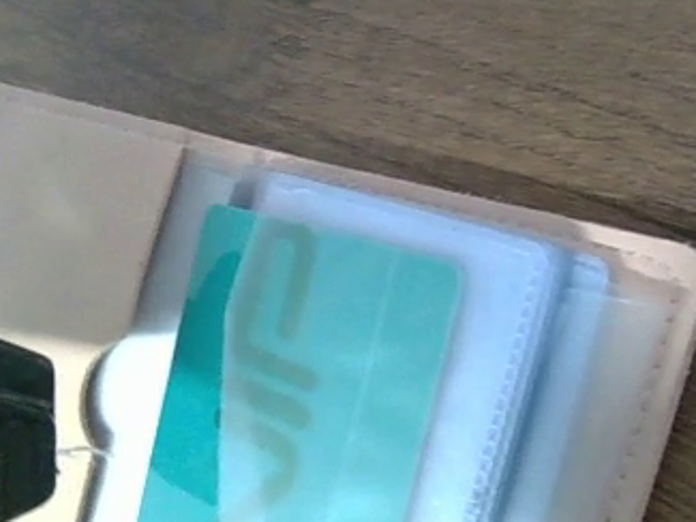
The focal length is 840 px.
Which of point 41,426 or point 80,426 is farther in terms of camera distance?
point 80,426

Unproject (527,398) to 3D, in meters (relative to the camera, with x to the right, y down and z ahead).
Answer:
(0.024, 0.018, 0.107)

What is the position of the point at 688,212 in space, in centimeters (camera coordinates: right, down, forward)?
(4.5, -0.6, 10.7)

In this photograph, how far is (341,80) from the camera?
0.492ft

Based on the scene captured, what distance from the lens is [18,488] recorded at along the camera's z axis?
0.12 meters

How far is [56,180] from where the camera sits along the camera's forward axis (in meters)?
0.17

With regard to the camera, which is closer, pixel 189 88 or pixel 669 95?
pixel 669 95

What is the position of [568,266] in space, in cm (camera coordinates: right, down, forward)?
(2.9, 0.1, 10.8)

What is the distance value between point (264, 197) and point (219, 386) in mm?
32

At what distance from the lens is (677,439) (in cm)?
10.4

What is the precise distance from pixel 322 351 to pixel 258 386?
0.046ft

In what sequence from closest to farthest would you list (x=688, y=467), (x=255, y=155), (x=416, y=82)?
(x=688, y=467)
(x=416, y=82)
(x=255, y=155)

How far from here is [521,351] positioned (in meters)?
0.11

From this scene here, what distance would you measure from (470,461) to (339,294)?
0.03 m

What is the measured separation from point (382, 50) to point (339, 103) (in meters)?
0.01

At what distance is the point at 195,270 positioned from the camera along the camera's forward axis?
148 mm

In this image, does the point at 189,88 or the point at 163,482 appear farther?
the point at 189,88

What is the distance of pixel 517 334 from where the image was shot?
0.359 feet

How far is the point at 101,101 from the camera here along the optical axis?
0.644ft

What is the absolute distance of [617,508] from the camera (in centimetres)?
10.2

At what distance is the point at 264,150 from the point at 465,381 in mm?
68

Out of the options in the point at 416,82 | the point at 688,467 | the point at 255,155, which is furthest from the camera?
the point at 255,155

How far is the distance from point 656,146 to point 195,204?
0.08m
